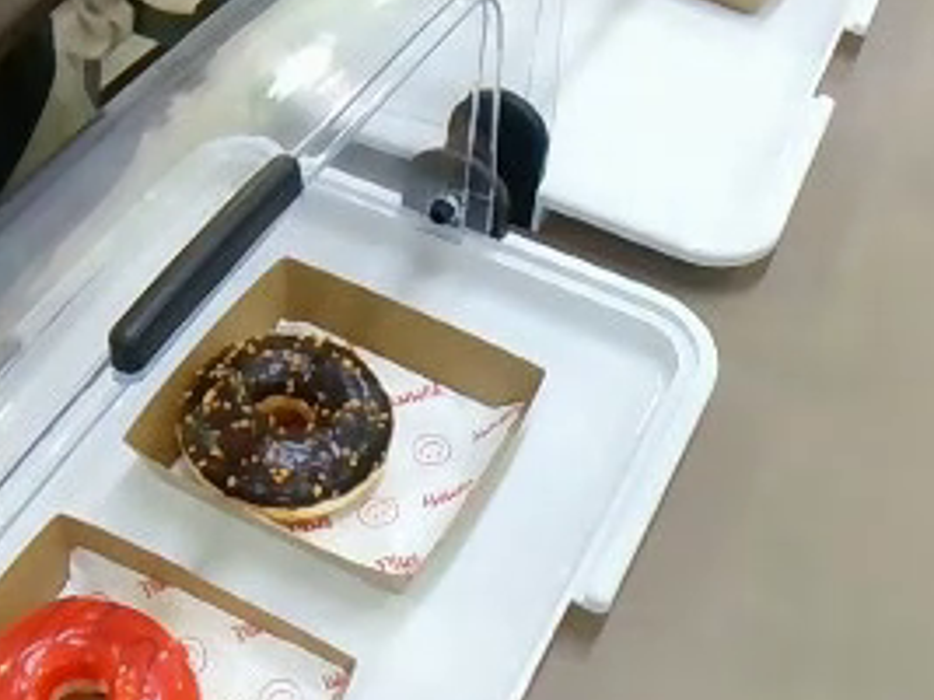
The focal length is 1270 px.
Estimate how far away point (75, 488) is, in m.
0.530
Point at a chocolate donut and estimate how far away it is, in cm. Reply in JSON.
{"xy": [285, 414], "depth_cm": 53.8}
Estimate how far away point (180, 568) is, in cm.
48.2
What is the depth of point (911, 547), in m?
0.580
